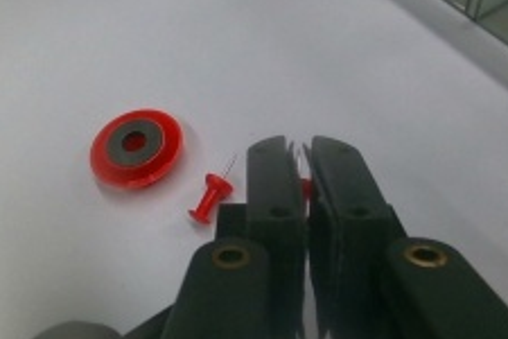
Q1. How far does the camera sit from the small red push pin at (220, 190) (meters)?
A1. Its depth is about 0.140 meters.

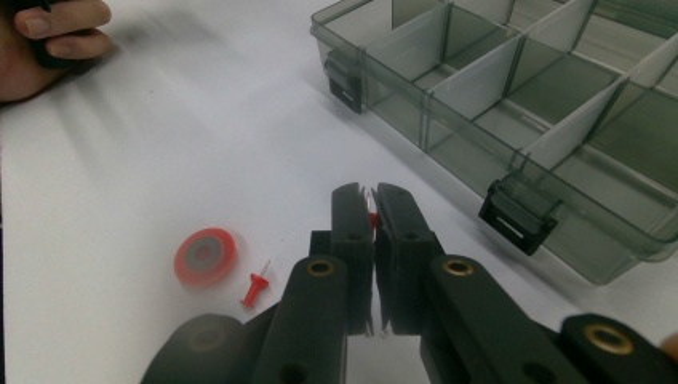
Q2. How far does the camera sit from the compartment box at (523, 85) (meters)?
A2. Its depth is about 0.186 meters.

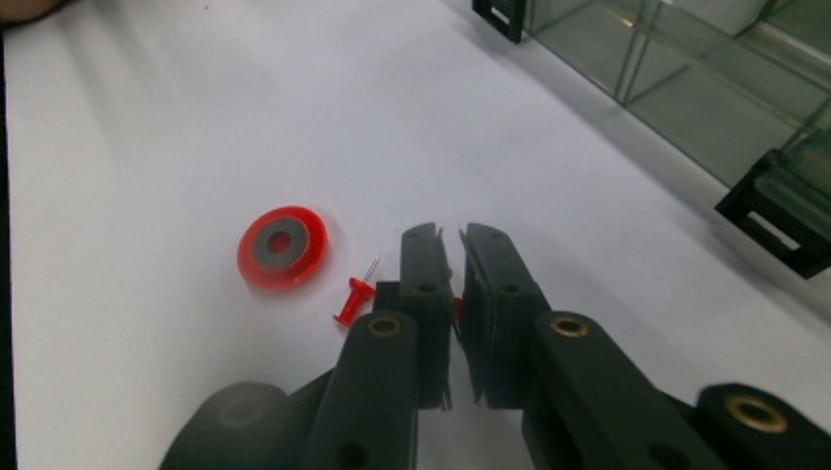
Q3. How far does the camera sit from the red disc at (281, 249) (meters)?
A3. Its depth is about 0.132 meters.

